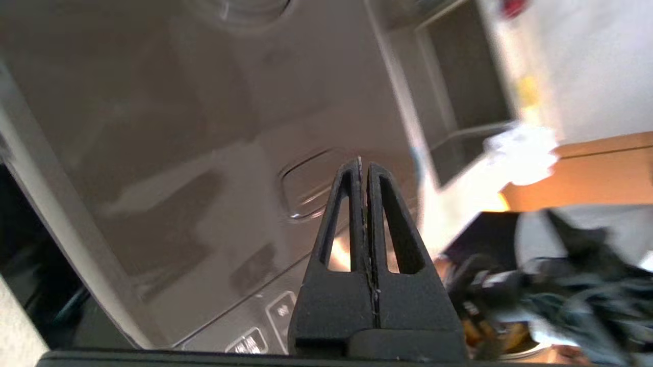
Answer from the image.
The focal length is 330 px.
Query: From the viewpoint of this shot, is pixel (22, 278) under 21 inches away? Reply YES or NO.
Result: YES
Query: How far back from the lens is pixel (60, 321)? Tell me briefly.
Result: From where the picture was taken, pixel (60, 321) is about 11.1 inches away.
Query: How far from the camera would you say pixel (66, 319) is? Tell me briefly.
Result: From the lens, pixel (66, 319) is about 11.2 inches away.
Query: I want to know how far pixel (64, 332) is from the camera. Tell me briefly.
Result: From the lens, pixel (64, 332) is about 11.1 inches away.
